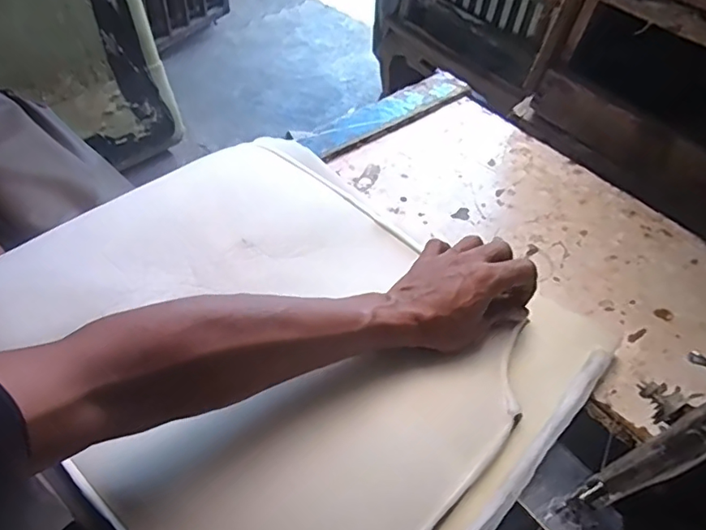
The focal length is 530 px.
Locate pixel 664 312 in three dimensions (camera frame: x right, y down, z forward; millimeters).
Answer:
(289, 50, 562)

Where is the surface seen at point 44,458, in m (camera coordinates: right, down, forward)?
(-0.158, 0.099, 0.239)

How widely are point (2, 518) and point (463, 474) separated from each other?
913 mm

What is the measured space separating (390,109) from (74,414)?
0.58 m

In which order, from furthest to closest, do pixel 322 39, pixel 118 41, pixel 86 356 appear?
pixel 322 39
pixel 118 41
pixel 86 356

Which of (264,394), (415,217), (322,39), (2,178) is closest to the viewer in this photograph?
(264,394)

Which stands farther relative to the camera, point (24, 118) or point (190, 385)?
point (24, 118)

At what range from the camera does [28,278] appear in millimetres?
469

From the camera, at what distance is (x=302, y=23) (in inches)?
99.96

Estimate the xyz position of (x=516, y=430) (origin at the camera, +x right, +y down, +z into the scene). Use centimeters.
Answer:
(12.8, 13.5, 44.3)

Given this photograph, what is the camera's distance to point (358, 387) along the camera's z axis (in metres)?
0.43

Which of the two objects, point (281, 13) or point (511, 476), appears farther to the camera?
point (281, 13)

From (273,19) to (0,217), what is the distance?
1811 mm

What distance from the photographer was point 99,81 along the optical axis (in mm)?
1427

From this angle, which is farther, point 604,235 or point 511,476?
point 604,235

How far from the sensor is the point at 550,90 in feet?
2.55

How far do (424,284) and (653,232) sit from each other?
30.3 centimetres

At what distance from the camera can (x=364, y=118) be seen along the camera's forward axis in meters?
0.71

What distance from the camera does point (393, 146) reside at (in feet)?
2.28

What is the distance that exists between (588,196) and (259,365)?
46.7cm

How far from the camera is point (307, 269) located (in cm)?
52.0

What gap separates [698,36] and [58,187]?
1.08 meters

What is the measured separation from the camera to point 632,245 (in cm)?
61.6
